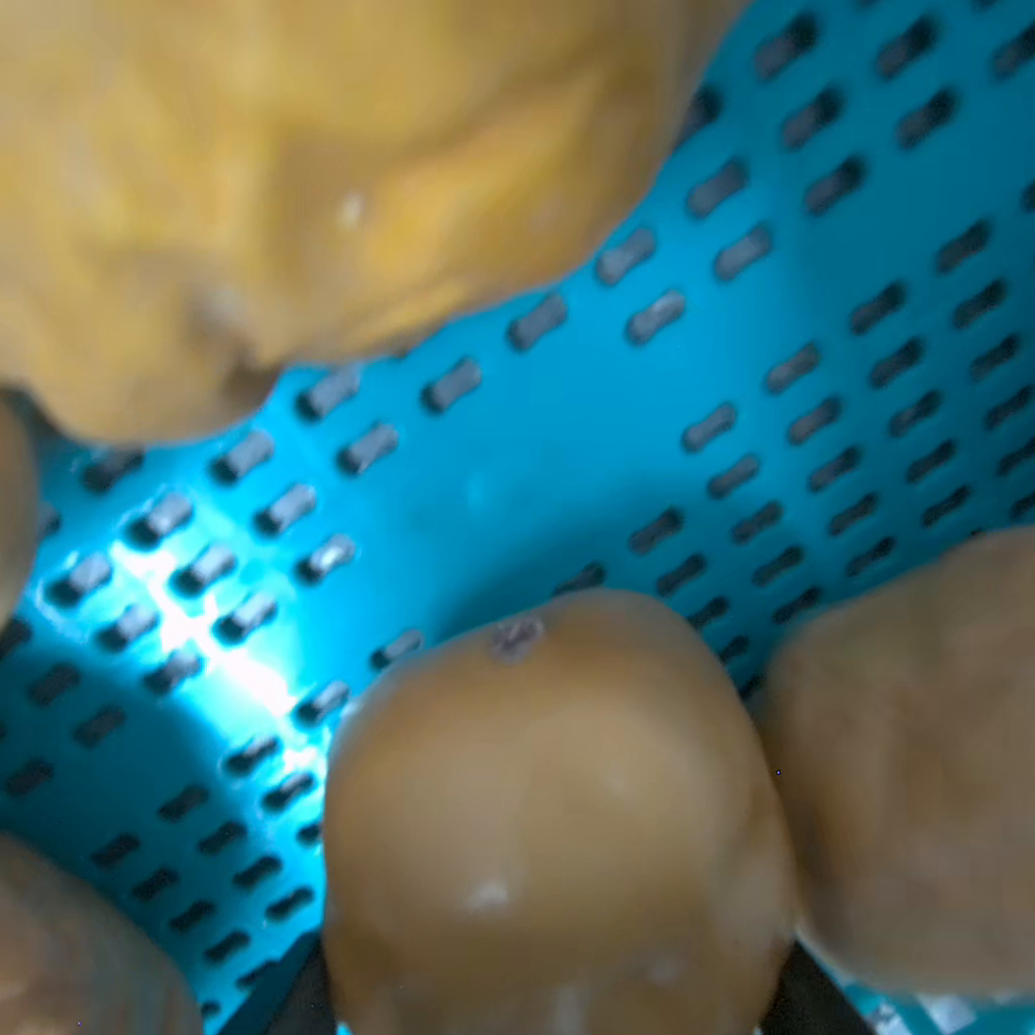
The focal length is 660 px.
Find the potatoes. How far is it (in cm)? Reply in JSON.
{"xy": [560, 866], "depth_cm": 7.0}
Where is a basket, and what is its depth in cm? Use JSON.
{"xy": [225, 631], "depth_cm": 10.0}
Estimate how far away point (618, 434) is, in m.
0.098
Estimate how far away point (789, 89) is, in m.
0.085
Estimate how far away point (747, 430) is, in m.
0.101
